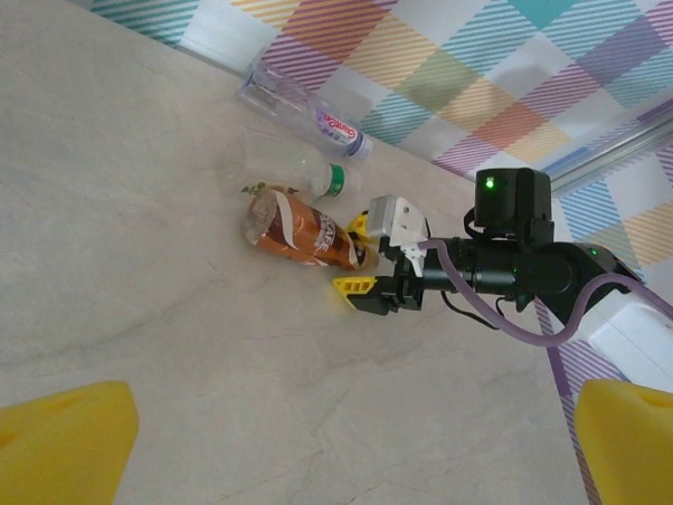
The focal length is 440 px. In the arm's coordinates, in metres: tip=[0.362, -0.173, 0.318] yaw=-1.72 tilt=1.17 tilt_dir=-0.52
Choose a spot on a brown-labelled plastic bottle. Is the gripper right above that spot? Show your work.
Brown-labelled plastic bottle: pixel (293, 228)
Spot straight below the gripper: (61, 486)
Gap right in the picture ~ 0.118 m
Gap up in the picture ~ 0.218 m
Picture right, in the arm's axes = (cos(yaw), sin(yaw)) = (cos(-1.72), sin(-1.72)) = (-0.149, -0.989)
Picture up, in the arm's axes = (-sin(yaw), cos(yaw)) = (0.989, -0.149)
Move = gap right * picture right + gap up * picture up = 0.118 * (-0.149, -0.989) + 0.218 * (0.989, -0.149) = (0.198, -0.149) m
Target = tip + move = (0.362, -0.173) + (0.198, -0.149) = (0.560, -0.322) m
Distance to move = sqrt(0.198**2 + (-0.149)**2) = 0.248 m
Lined up (within 0.02 m)? 0.248 >= 0.02, so no
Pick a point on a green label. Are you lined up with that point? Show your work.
Green label: pixel (335, 180)
Spot straight below the gripper: (61, 486)
Gap right in the picture ~ 0.172 m
Gap up in the picture ~ 0.310 m
Picture right, in the arm's axes = (cos(yaw), sin(yaw)) = (cos(-1.72), sin(-1.72)) = (-0.149, -0.989)
Picture up, in the arm's axes = (-sin(yaw), cos(yaw)) = (0.989, -0.149)
Move = gap right * picture right + gap up * picture up = 0.172 * (-0.149, -0.989) + 0.310 * (0.989, -0.149) = (0.281, -0.216) m
Target = tip + move = (0.362, -0.173) + (0.281, -0.216) = (0.643, -0.389) m
Distance to move = sqrt(0.281**2 + (-0.216)**2) = 0.354 m
Lined up (within 0.02 m)? 0.354 >= 0.02, so no
